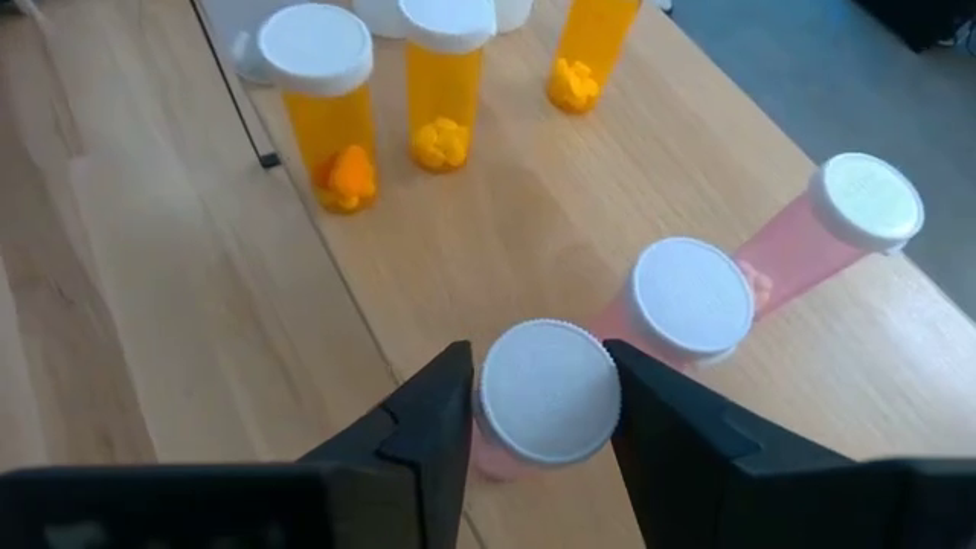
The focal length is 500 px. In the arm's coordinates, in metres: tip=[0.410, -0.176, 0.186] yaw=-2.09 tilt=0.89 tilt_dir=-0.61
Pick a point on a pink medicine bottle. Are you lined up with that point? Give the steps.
Pink medicine bottle: pixel (543, 400)
Where the gripper would land if lowered vertically: (545, 358)
Offset right in the picture ≈ -0.004 m
Offset up in the picture ≈ -0.014 m
Picture right, in the arm's axes = (cos(yaw), sin(yaw)) = (cos(-2.09), sin(-2.09)) = (-0.496, -0.868)
Picture up, in the arm's axes = (-sin(yaw), cos(yaw)) = (0.868, -0.496)
Move = offset right * picture right + offset up * picture up = -0.004 * (-0.496, -0.868) + (-0.014) * (0.868, -0.496) = (-0.010, 0.010) m
New position = tip + move = (0.410, -0.176) + (-0.010, 0.010) = (0.400, -0.166) m
Length of the move = sqrt((-0.010)^2 + 0.010^2) = 0.014 m
Lined up (within 0.02 m)? 0.014 < 0.02, so yes
